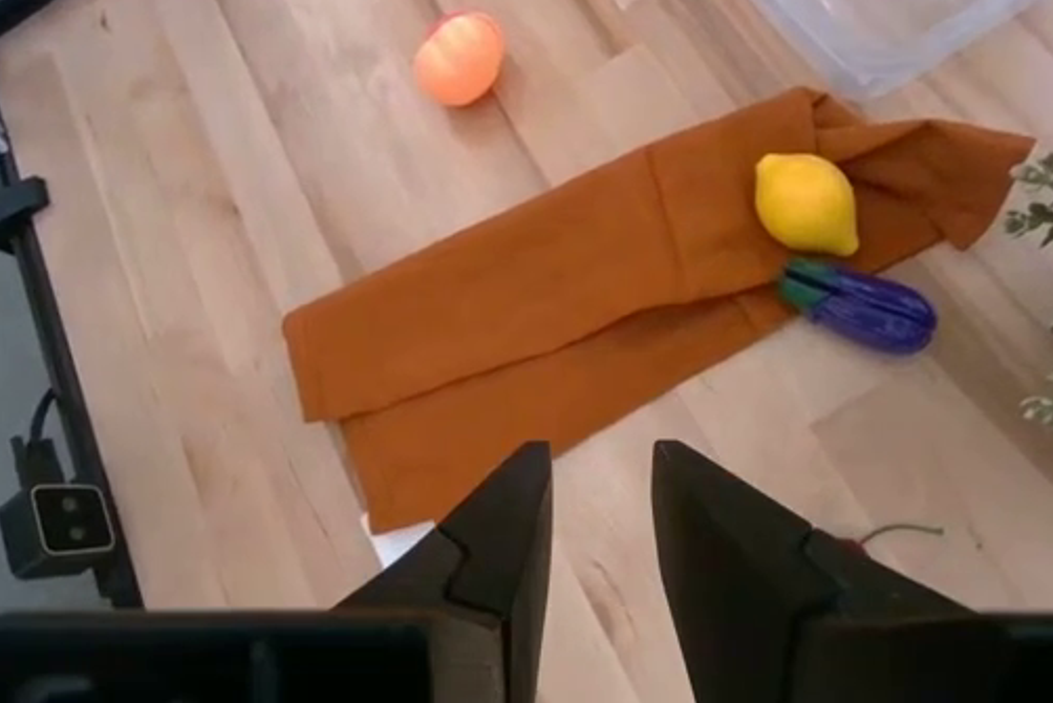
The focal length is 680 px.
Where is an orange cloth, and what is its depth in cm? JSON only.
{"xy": [512, 336], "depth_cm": 37.8}
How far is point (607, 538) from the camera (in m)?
0.35
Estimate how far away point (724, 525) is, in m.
0.08
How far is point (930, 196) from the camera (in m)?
0.33
